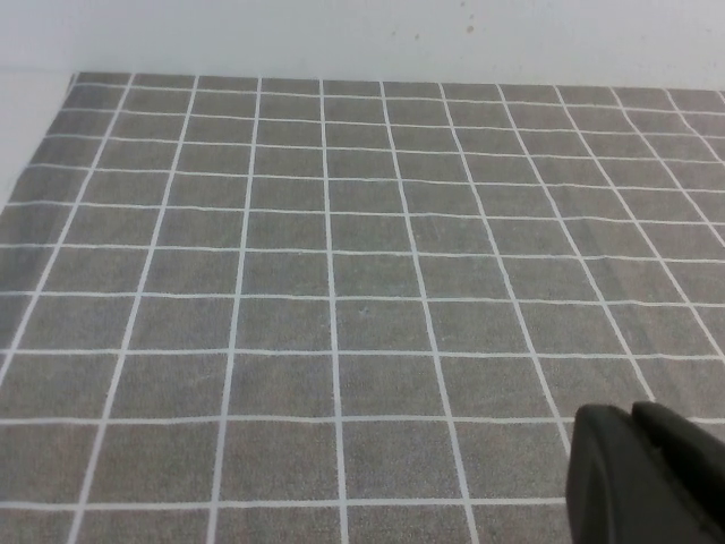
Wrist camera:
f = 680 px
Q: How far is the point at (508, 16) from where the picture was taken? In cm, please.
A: 57.2 centimetres
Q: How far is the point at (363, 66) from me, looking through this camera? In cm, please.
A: 58.9 centimetres
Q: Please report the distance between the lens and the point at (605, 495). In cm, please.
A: 8.8 centimetres
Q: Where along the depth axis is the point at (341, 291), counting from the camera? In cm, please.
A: 38.6 centimetres
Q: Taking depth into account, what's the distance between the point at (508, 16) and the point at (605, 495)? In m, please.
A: 0.551 metres
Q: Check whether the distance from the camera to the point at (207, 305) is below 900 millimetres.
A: Yes
